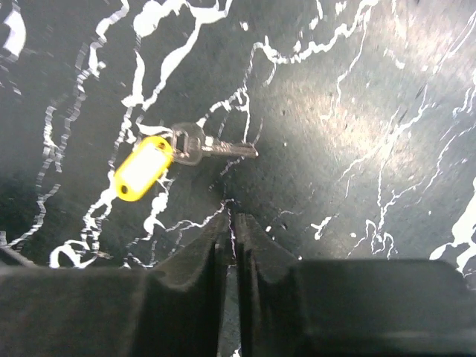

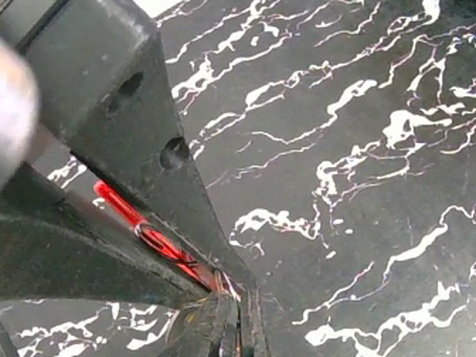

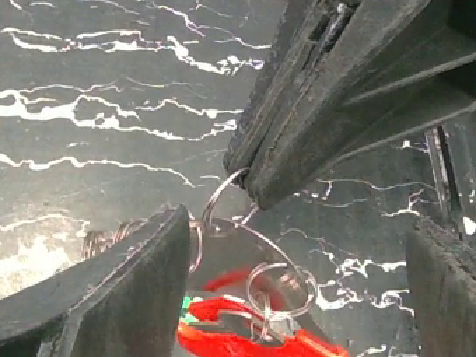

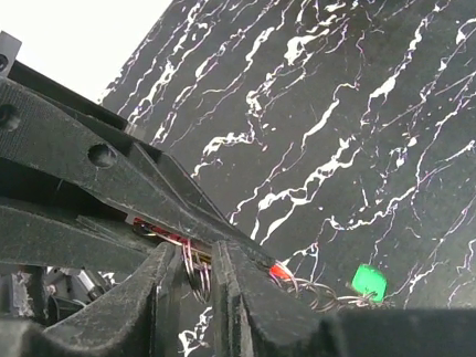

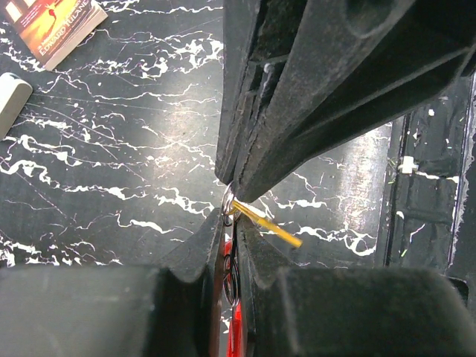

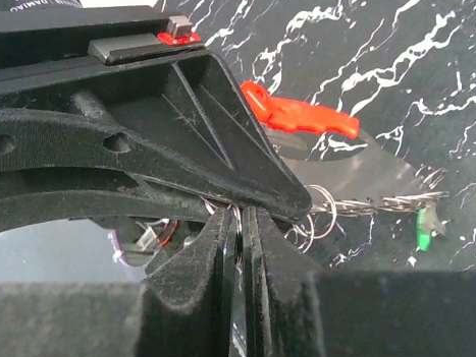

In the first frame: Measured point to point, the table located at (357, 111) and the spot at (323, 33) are 4.7 centimetres apart.
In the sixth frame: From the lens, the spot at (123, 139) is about 13.0 centimetres away.
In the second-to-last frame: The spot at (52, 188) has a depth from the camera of 43.0 centimetres.
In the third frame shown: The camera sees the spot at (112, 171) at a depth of 35.8 centimetres.
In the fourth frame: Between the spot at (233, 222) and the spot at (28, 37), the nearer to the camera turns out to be the spot at (233, 222).
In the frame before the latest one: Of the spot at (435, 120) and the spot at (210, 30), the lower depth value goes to the spot at (435, 120).
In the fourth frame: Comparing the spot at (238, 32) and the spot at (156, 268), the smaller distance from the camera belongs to the spot at (156, 268).
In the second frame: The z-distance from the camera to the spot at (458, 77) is 48.8 centimetres.
